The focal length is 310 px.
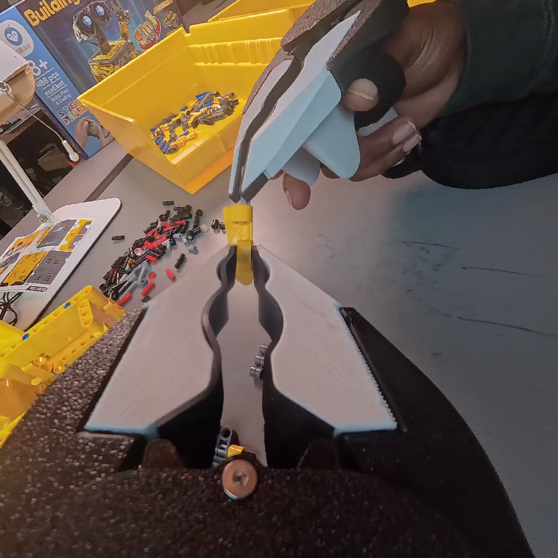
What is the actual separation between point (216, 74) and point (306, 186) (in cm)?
42.9

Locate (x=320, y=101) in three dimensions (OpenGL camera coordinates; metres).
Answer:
(0.018, 0.080, -0.144)

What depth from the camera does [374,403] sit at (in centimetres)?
7.1

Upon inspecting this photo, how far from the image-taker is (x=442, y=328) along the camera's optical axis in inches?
7.46

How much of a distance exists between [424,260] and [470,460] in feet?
0.577

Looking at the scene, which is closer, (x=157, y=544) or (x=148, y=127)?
(x=157, y=544)

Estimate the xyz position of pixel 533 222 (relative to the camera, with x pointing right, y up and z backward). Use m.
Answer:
(0.158, 0.036, -0.215)

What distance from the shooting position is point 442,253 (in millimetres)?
220

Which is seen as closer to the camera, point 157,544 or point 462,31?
point 157,544

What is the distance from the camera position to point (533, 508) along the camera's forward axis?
135 millimetres

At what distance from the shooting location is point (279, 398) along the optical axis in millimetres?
71

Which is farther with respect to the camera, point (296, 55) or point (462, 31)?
point (462, 31)

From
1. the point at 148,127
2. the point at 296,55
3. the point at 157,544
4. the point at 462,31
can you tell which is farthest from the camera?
the point at 148,127

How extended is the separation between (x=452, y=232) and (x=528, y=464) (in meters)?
0.140

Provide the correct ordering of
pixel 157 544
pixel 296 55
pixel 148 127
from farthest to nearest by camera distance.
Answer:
pixel 148 127, pixel 296 55, pixel 157 544

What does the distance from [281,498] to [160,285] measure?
0.872 feet

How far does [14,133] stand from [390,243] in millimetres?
1857

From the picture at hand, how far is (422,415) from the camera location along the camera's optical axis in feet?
0.229

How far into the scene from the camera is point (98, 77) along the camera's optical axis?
0.538 metres

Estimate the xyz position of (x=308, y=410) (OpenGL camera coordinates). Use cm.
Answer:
(0.6, -2.8, -6.8)

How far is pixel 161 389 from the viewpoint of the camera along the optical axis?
0.069m

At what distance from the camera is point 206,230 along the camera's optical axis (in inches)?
12.45

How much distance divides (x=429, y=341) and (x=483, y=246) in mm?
77
